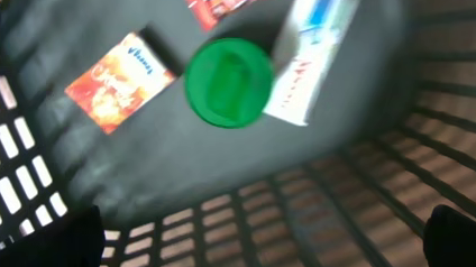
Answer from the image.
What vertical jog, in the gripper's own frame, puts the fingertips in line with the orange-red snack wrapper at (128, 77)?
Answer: 45 millimeters down
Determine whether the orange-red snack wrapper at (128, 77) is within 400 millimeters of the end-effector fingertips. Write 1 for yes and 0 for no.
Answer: 1
